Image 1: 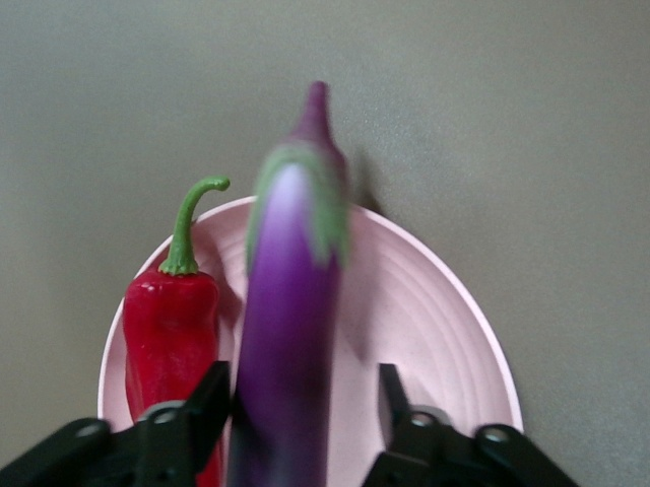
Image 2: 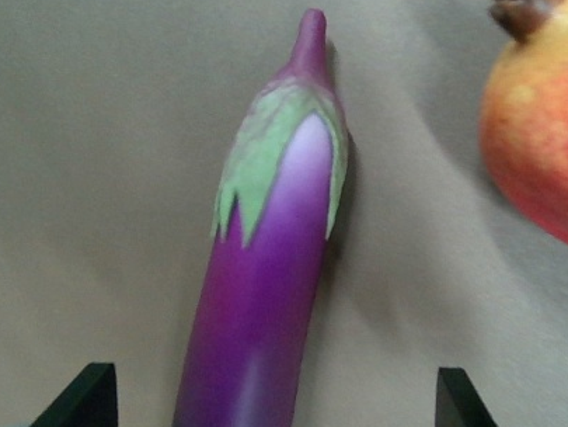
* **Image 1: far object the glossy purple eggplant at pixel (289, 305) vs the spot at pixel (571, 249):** spot at pixel (571, 249)
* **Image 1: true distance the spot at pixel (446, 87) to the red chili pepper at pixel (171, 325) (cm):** 16.7
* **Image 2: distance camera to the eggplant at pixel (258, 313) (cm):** 14.8
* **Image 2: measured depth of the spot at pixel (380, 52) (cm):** 18.0
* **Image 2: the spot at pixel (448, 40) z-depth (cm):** 17.5
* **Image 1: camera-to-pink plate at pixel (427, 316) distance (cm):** 16.9
